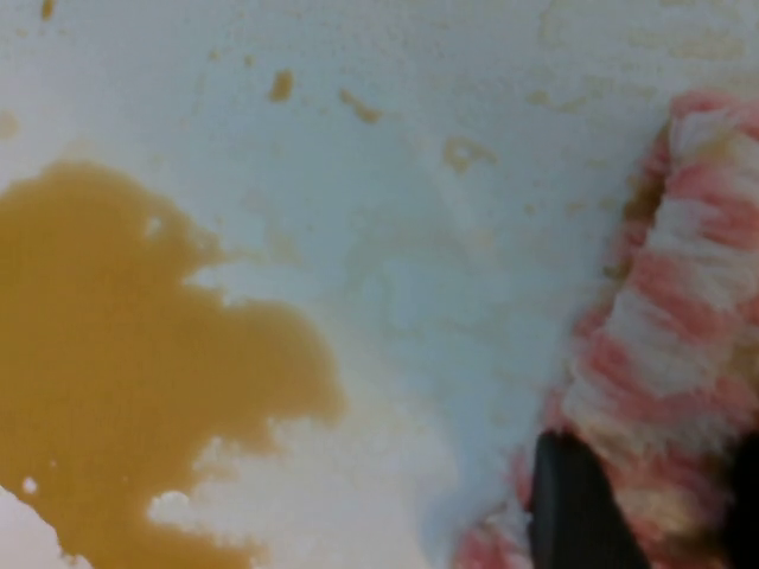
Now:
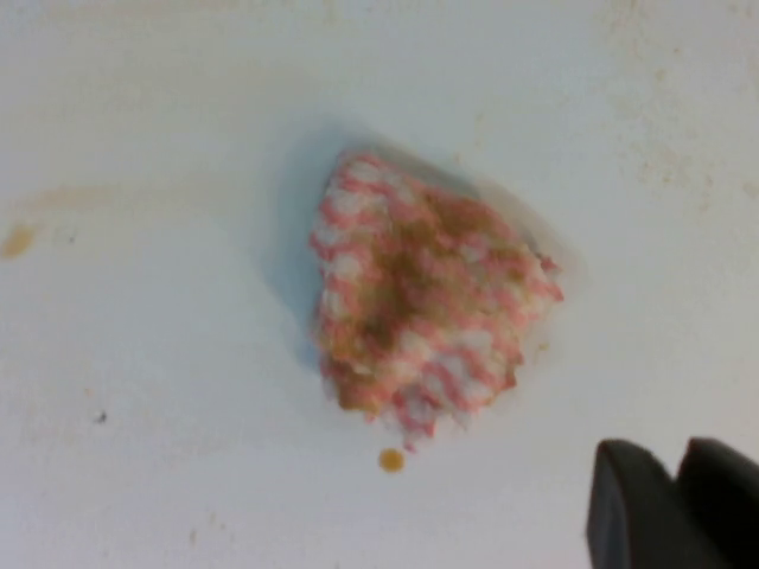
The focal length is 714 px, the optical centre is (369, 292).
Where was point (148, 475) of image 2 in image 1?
out of view
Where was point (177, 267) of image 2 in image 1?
out of view
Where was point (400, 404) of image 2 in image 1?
out of view
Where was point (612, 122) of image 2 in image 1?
out of view
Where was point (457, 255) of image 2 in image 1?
out of view
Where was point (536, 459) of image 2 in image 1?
out of view
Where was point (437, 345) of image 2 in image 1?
out of view
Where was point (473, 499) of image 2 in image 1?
out of view
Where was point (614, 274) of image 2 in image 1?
out of view
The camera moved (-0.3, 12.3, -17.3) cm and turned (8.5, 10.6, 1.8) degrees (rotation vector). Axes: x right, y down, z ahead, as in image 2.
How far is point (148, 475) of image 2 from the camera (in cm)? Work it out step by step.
In image 1: out of view, so can't triangulate
Depth by eye ~ 31.2 cm
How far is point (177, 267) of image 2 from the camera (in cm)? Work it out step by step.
In image 1: out of view, so can't triangulate
Depth by eye ~ 30.8 cm
